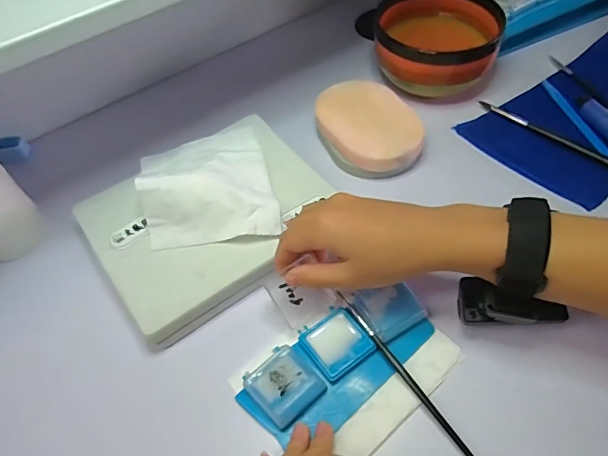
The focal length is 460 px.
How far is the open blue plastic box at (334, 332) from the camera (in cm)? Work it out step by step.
Edges: (274, 274), (346, 373)
True span ≈ 8.7 cm
Apparent span = √((346 − 274)² + (373 − 274)²) = 122 px
Distance from the camera = focal length × true span ÷ apparent span = 460 × 8.7 ÷ 122 = 32.8 cm
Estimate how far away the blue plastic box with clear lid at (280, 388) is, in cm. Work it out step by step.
Edges: (264, 361), (306, 411)
True span ≈ 4.3 cm
Apparent span = √((306 − 264)² + (411 − 361)²) = 65 px
Distance from the camera = focal length × true span ÷ apparent span = 460 × 4.3 ÷ 65 = 30.4 cm
